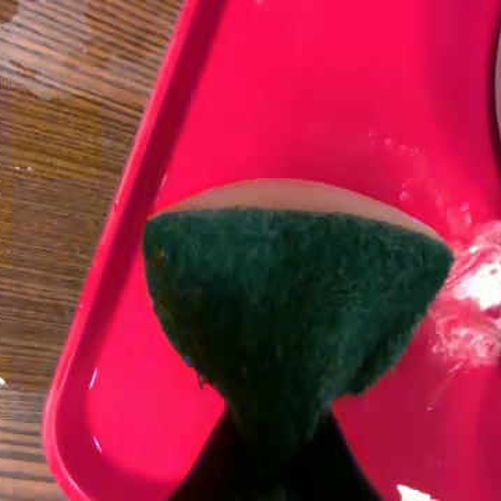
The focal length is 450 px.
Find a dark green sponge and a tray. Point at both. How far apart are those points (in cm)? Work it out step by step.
Dark green sponge: at (294, 291), depth ~ 6.9 cm
Tray: at (330, 91), depth ~ 17.8 cm
Difference in the image plane ~ 7.2 cm
Depth difference = 17.8 - 6.9 = 10.9 cm
Distance = sqrt(difference in the image plane**2 + depth difference**2) = sqrt(7.2**2 + 10.9**2) = 13.1 cm
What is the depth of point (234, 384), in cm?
7.0
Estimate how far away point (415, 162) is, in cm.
19.5
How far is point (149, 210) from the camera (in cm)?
16.4
